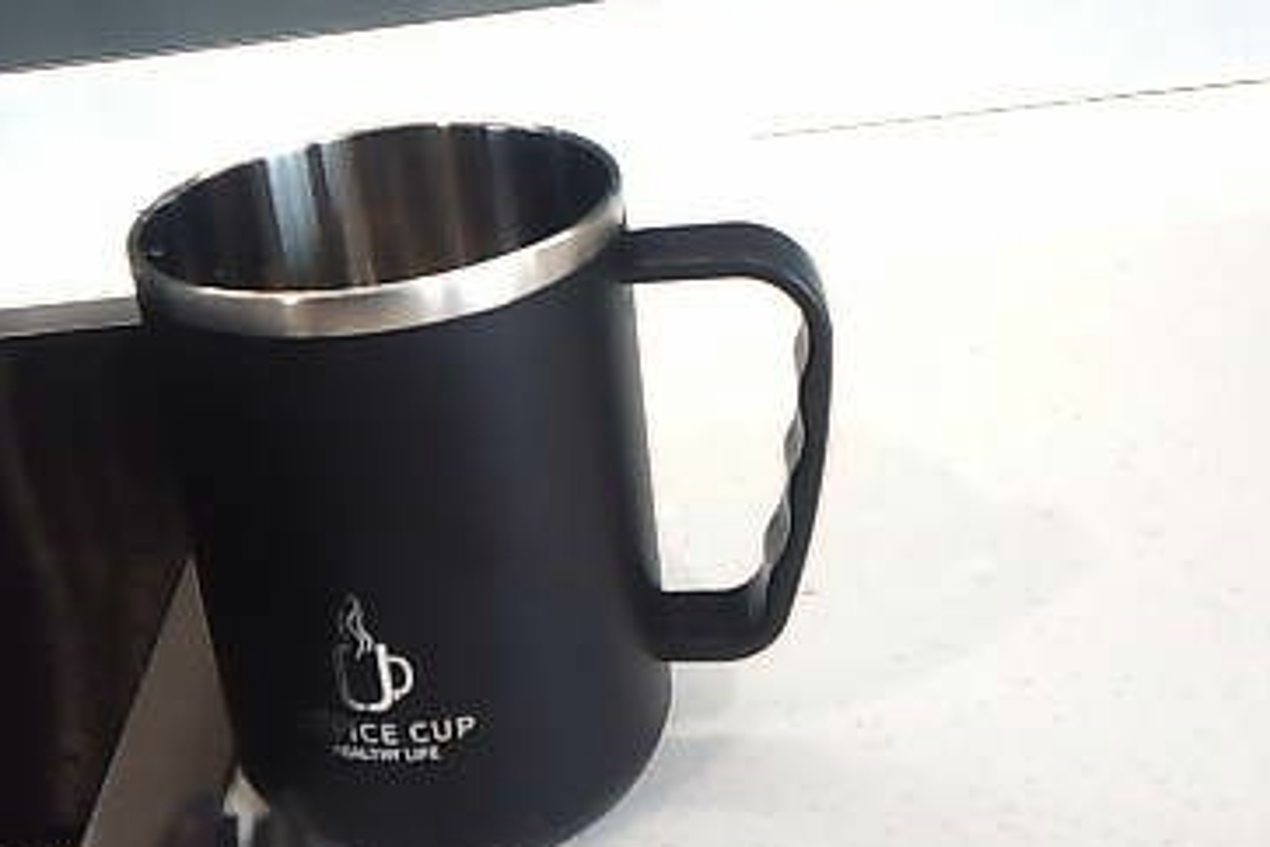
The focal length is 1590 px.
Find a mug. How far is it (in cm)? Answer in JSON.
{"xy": [386, 313], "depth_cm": 23.5}
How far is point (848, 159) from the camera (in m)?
0.574
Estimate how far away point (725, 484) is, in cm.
37.7
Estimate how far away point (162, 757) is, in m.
0.305
